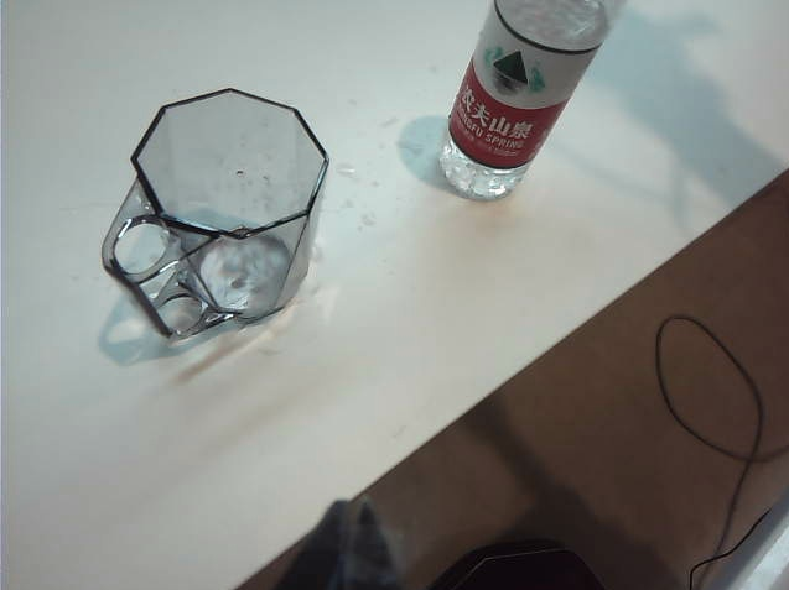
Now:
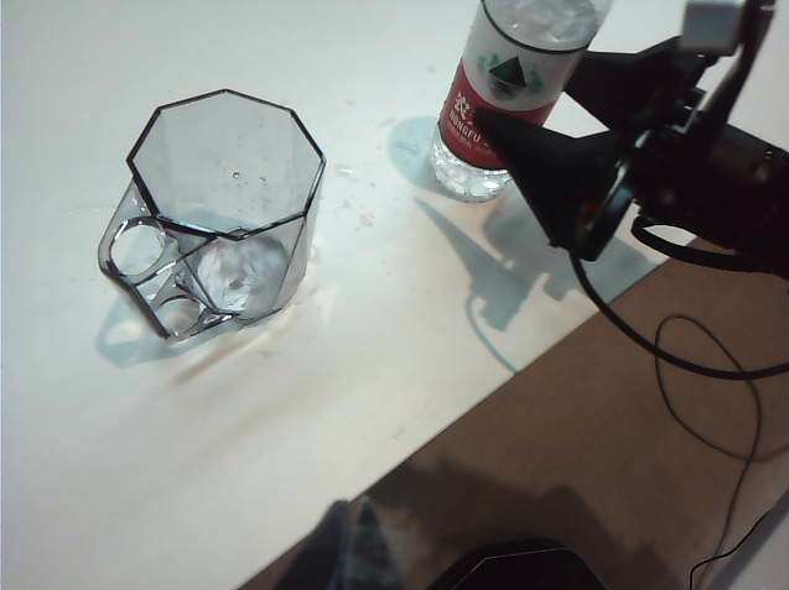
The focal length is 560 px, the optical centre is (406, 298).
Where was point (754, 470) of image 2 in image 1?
[755, 471]
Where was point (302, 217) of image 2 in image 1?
[305, 216]
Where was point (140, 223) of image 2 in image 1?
[144, 221]
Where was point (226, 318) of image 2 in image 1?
[227, 317]
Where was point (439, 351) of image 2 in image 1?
[440, 351]
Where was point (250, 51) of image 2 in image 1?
[253, 49]
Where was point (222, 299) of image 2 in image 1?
[224, 298]
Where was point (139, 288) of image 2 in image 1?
[142, 287]
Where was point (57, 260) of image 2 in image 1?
[60, 258]
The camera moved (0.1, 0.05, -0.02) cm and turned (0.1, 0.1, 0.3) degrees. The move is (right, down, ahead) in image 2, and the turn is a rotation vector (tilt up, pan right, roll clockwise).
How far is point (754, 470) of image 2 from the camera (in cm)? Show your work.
Match in image 1: (755, 471)
Lens distortion: small
Corrected for the turn = (755, 471) rotated by (-0.1, -0.1, -0.3) degrees = (755, 470)
Shift in x = 755 - 754 = 1 px, too small to triangulate
Estimated depth: about 121.5 cm
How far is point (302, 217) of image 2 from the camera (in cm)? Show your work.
Match in image 1: (305, 216)
Lens distortion: small
Corrected for the turn = (305, 216) rotated by (-0.1, -0.1, -0.3) degrees = (304, 218)
Shift in x = 304 - 302 = 2 px, too small to triangulate
Estimated depth: about 24.8 cm
